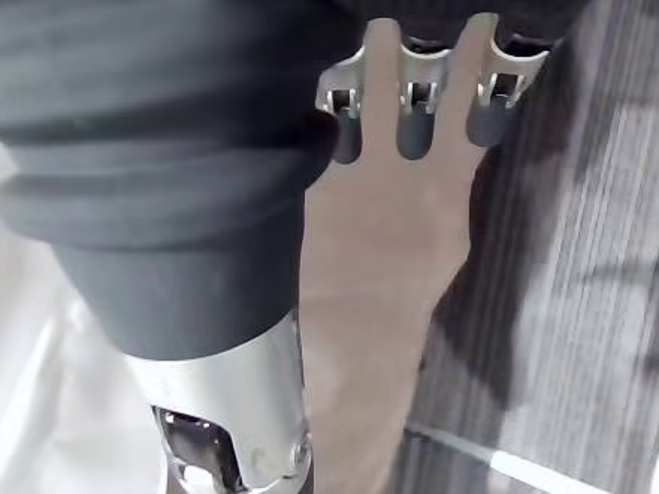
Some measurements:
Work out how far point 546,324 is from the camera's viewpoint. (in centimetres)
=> 62.5cm
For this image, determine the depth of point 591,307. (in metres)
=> 0.595m
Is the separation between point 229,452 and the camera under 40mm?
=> No
